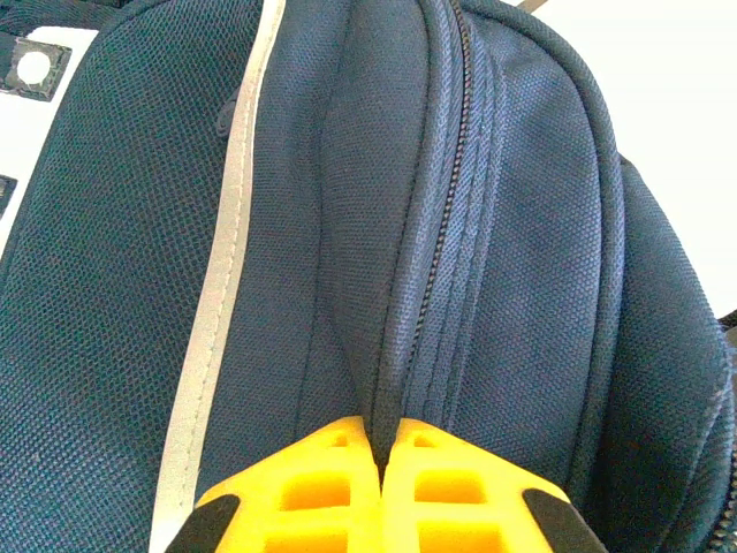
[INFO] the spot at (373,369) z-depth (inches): 4
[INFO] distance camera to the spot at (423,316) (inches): 4
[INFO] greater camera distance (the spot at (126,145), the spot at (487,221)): spot at (126,145)
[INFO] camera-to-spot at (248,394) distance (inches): 5
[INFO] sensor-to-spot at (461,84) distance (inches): 4
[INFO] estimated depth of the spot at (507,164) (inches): 4
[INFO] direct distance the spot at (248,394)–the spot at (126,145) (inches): 3
